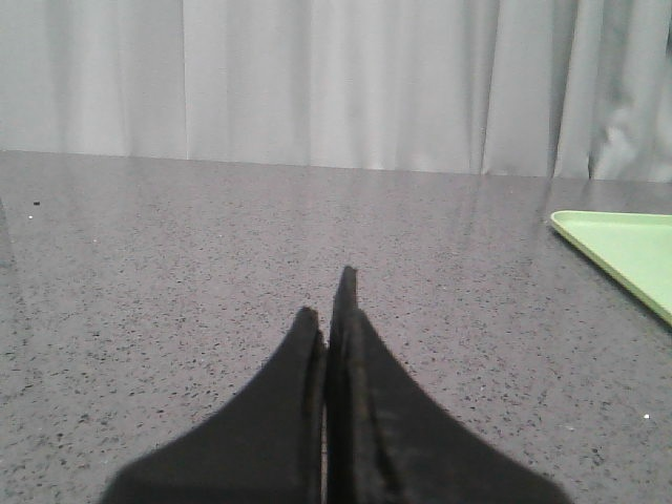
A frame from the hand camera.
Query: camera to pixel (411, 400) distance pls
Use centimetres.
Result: 8.0 centimeters
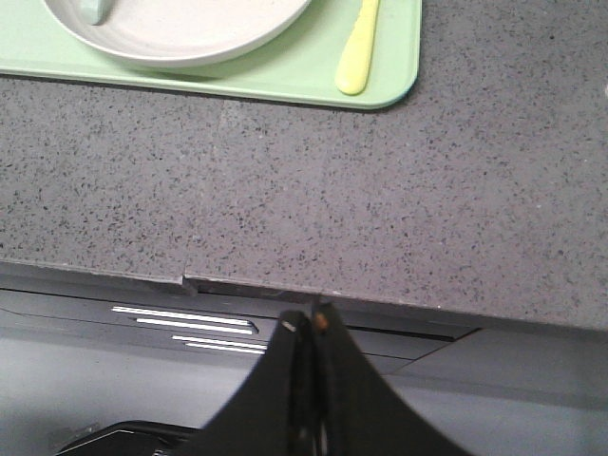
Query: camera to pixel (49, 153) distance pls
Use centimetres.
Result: 32.7 centimeters
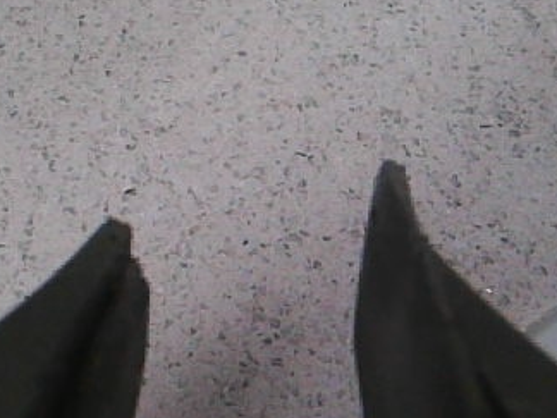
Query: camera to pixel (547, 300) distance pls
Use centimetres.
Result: 25.5 centimeters
